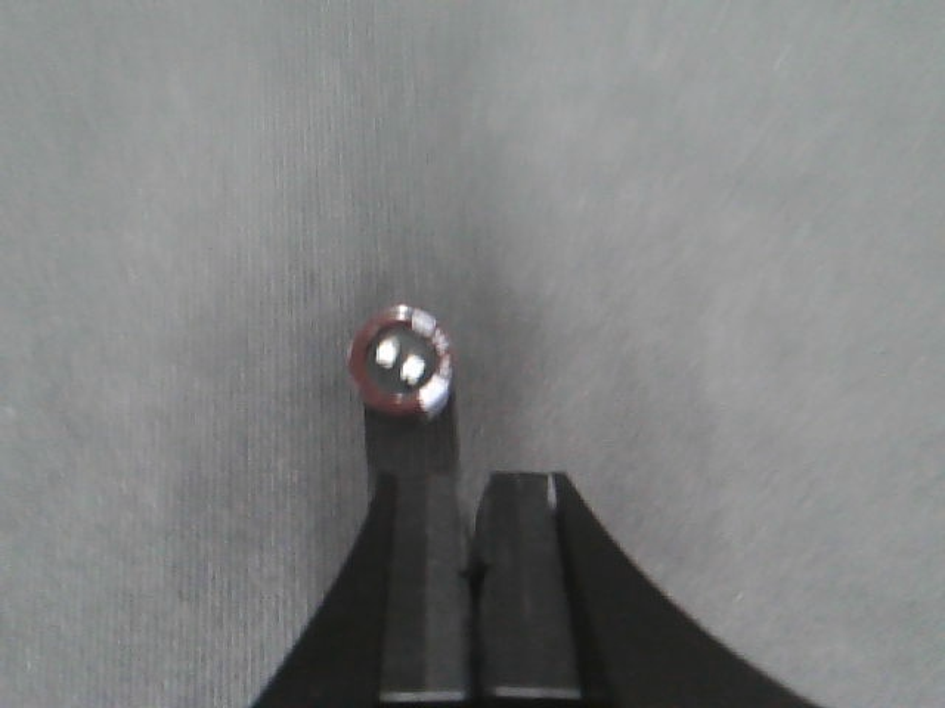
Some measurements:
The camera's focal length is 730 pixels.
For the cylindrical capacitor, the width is 2.9cm.
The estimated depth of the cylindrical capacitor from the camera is 20.7cm.
